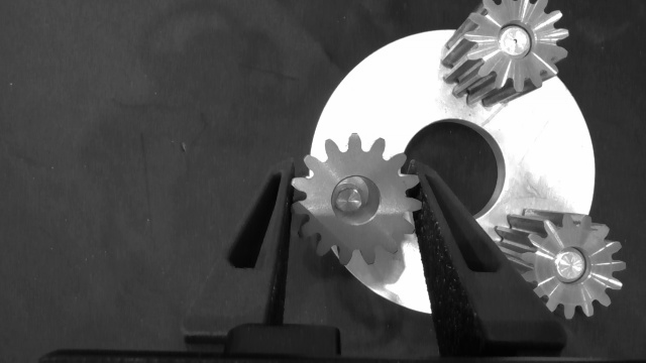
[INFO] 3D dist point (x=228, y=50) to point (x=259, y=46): 1.6 centimetres.
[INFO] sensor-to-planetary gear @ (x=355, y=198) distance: 11.1 centimetres.
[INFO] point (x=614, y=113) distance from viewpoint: 17.0 centimetres.
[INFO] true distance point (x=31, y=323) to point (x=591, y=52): 32.2 centimetres.
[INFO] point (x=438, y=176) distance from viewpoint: 10.9 centimetres.
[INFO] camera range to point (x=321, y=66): 17.0 centimetres.
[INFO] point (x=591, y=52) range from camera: 17.1 centimetres.
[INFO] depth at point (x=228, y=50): 17.0 centimetres.
